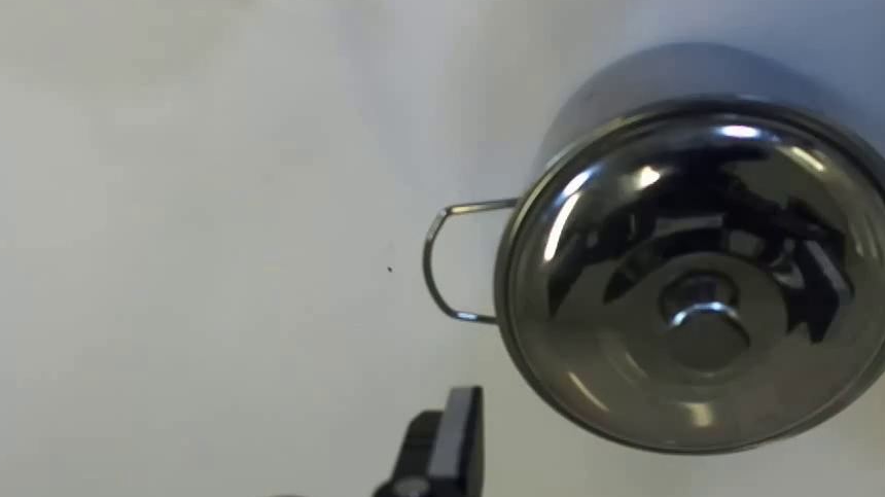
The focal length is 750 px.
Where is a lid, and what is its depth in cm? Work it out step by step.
Position in the image: (707, 403)
Edge pixels: (667, 453), (745, 101)
Size in pixels = sqrt((745 - 667)^2 + (453 - 101)^2) = 361 px
Actual size: about 8.4 cm
Depth = focal length * actual size / size in pixels = 750 * 8.4 / 361 = 17.5 cm
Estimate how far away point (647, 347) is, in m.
0.169
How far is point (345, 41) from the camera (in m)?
0.220
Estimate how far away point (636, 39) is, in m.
0.212
